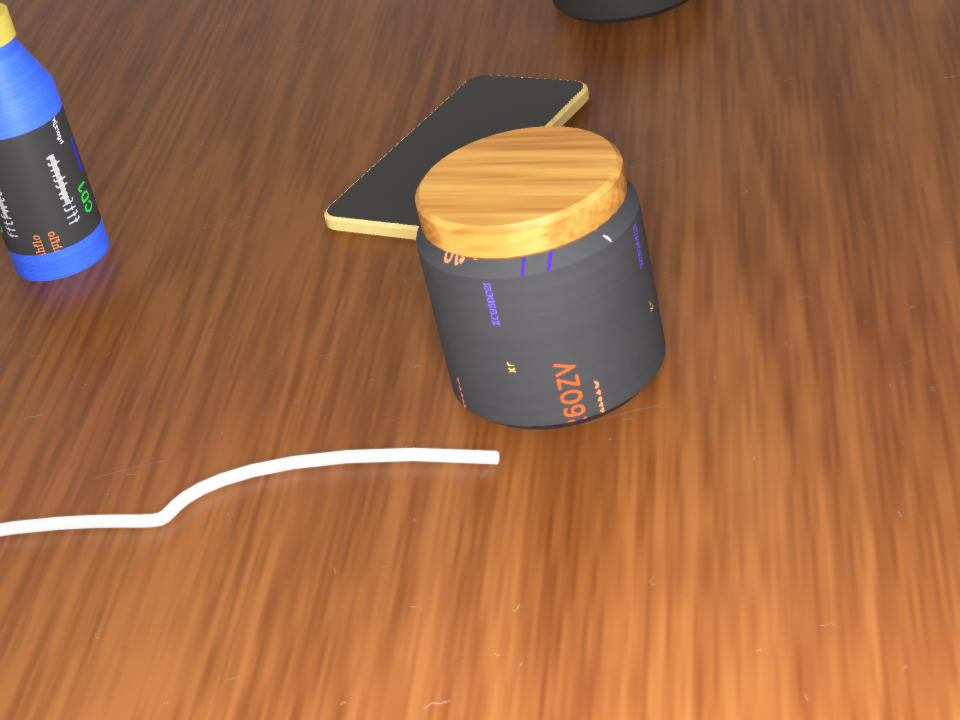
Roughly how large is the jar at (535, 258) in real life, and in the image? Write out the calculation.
True size ≈ 12.3 cm
Endpoints: (507, 131), (572, 425)
Size in pixels = √((572 - 507)² + (425 - 131)²) = 301 px
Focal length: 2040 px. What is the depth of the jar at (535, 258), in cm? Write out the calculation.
Depth = focal length · true size / size in pixels = 2040 · 12.3 / 301 = 83.4 cm
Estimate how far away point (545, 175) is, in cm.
79.0
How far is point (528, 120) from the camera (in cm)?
103.3
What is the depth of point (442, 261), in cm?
78.6
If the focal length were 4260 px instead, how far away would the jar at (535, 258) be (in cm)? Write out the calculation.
Depth = focal length · true size / size in pixels = 4260 · 12.3 / 301 = 174.1 cm
